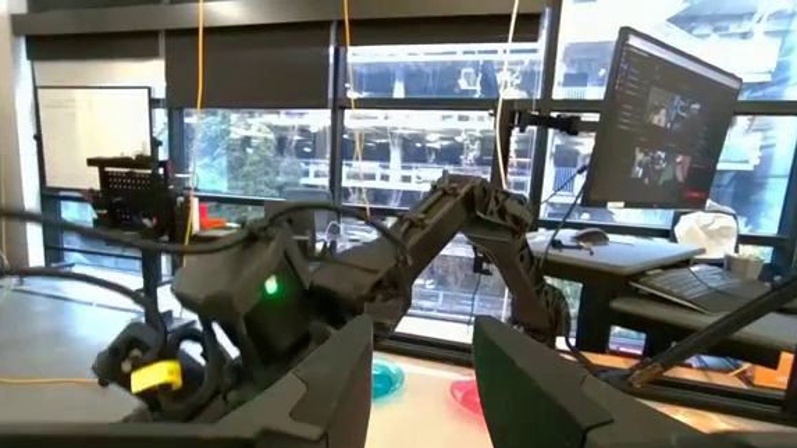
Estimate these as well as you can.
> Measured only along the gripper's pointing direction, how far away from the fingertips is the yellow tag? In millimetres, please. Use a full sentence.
Along the tool axis, the yellow tag sits beyond the tool tip by 133 mm.
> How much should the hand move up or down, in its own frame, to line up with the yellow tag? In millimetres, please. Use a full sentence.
The gripper-frame vertical offset from the gripper line to the yellow tag comes out to 105 mm down.
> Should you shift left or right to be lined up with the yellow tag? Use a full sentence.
From the hand's current position, the yellow tag is to the left.
